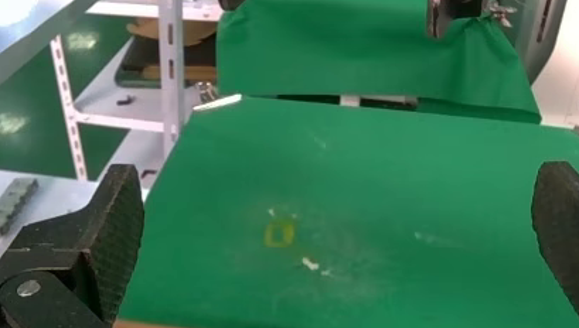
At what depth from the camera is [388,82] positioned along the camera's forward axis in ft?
4.652

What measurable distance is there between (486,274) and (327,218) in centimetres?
18.0

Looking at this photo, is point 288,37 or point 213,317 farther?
point 288,37

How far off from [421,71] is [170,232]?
880 millimetres

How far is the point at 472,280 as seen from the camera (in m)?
0.634

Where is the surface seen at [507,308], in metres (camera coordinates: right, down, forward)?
(0.214, 0.142, 0.606)

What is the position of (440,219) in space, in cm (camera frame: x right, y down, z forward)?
(17.5, 6.4, 71.3)

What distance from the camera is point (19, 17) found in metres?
0.454

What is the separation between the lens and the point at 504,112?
1353 millimetres

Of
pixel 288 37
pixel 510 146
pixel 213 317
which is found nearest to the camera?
pixel 213 317

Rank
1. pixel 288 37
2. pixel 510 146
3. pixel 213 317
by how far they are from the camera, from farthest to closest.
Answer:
pixel 288 37
pixel 510 146
pixel 213 317

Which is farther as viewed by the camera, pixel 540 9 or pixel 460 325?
pixel 540 9

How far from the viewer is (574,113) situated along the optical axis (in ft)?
6.392

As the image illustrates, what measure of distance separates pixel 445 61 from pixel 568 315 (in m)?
0.857

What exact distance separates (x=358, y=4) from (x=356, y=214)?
75.1cm

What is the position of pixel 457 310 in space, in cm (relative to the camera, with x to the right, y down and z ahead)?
(16.3, 14.2, 60.1)

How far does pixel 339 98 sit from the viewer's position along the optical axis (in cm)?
151.9

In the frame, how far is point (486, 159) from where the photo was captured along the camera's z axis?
2.684 feet

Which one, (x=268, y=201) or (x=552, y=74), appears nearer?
(x=268, y=201)

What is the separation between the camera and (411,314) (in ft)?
1.954

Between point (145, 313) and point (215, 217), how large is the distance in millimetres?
151

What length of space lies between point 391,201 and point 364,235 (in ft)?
0.241

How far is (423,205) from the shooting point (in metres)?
0.731
